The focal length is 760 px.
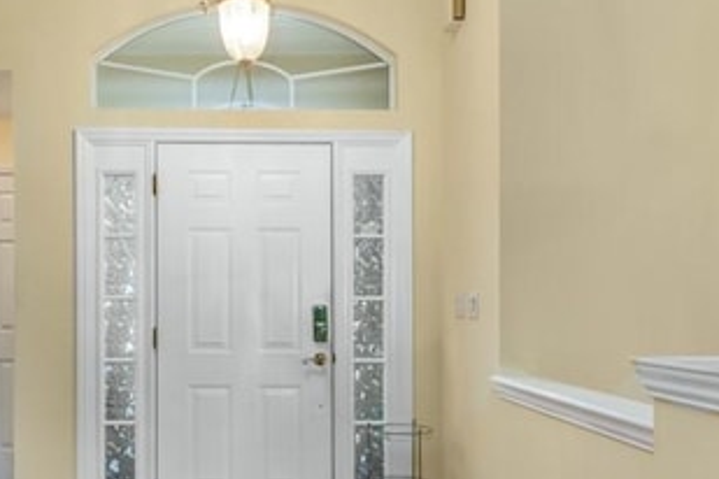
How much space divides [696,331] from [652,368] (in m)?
1.68

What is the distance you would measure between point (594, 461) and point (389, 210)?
75.5 inches

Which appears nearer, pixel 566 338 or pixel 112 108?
pixel 566 338

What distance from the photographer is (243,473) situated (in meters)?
3.70

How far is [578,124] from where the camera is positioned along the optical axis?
317 cm

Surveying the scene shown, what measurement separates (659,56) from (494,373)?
54.2 inches

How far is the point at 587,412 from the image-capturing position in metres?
2.27

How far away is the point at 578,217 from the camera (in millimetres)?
3132

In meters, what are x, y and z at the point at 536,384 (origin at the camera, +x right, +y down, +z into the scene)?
(0.59, 0.51, 2.74)

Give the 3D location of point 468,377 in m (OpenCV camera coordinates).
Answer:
(0.46, 0.62, 3.43)

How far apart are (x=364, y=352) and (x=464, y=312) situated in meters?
0.61

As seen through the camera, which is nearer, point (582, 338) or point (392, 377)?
point (582, 338)

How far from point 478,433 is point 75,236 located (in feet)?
6.88

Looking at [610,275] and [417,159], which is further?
[417,159]

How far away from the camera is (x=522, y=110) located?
3119 millimetres

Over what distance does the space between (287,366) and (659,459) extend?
2290mm

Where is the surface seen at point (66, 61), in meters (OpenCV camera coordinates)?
(-1.46, -0.89, 3.68)

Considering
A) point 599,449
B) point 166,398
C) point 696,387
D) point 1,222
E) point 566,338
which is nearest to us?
point 696,387

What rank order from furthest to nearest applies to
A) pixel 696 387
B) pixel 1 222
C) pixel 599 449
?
1. pixel 1 222
2. pixel 599 449
3. pixel 696 387

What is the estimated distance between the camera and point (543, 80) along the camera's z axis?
315 centimetres

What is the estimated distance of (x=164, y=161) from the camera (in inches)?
147

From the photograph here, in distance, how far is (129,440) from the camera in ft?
11.9

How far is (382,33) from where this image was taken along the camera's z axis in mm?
3963
